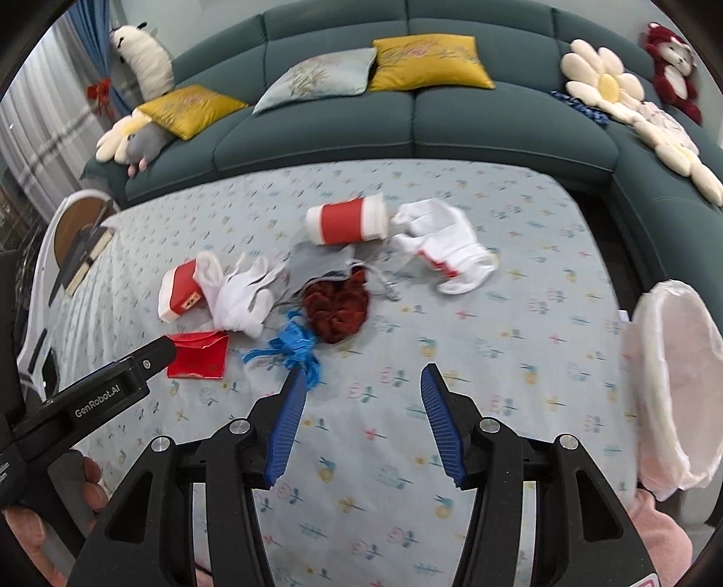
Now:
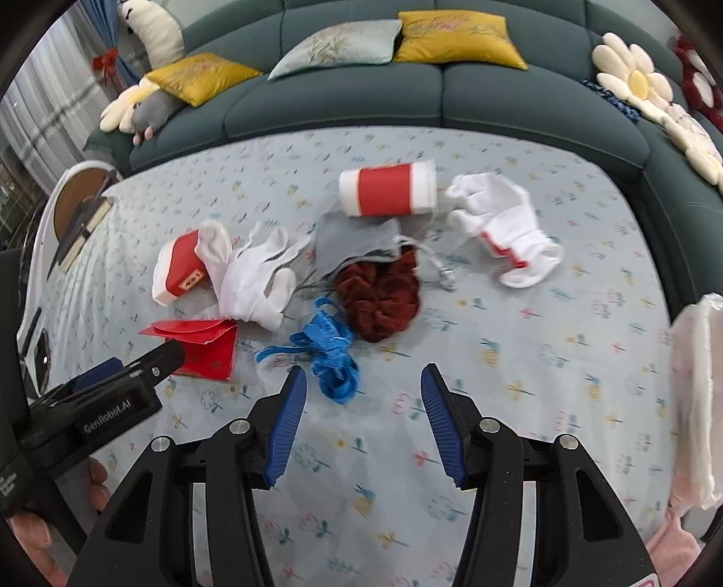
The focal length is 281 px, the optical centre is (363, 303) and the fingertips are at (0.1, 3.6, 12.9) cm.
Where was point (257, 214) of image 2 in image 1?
[243, 245]
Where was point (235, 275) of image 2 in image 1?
[226, 295]
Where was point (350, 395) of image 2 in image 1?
[314, 385]
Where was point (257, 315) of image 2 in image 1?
[243, 326]
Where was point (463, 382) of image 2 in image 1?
[405, 372]
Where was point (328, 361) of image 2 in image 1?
[295, 356]
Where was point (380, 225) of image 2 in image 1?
[339, 251]
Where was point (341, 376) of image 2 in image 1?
[305, 368]
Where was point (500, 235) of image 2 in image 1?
[436, 252]
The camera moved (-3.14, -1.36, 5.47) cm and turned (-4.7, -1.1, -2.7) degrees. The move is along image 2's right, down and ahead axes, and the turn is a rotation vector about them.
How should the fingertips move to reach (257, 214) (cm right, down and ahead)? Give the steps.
Match in image 1: (243, 245)
Lens distortion: small
Without the rotation = (243, 245) rotated by (4.7, 1.1, 2.7) degrees = (250, 215)
Shift in x = 250 − 257 = -7 px, too small to triangulate
Estimated depth ≈ 29.3 cm
Right of the camera ≈ -12.0 cm
Down from the camera ≈ -10.2 cm
Offset = (right, down, depth) − fingertips = (-12.0, -10.2, 29.3) − (0.1, 3.6, 12.9) = (-12.1, -13.8, 16.4) cm
Would closing now pinch that exact spot? no
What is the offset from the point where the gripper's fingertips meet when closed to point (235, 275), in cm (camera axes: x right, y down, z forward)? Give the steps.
Match in image 1: (226, 295)
Lens distortion: small
Without the rotation = (226, 295) rotated by (4.7, 1.1, 2.7) degrees = (233, 266)
Shift in y = 266 − 275 = -9 px, too small to triangulate
Estimated depth ≈ 21.8 cm
Right of the camera ≈ -10.7 cm
Down from the camera ≈ -2.4 cm
Offset = (right, down, depth) − fingertips = (-10.7, -2.4, 21.8) − (0.1, 3.6, 12.9) = (-10.8, -6.0, 8.9) cm
Would closing now pinch that exact spot? no
